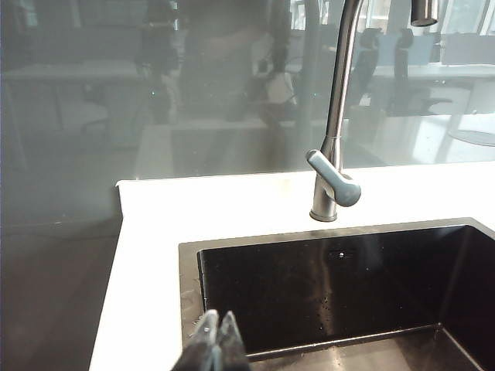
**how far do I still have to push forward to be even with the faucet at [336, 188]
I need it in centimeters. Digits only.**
38.7

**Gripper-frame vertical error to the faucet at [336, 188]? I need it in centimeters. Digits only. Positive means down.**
17.4

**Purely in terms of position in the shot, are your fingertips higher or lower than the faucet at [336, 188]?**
lower

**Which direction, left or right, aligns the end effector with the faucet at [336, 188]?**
right

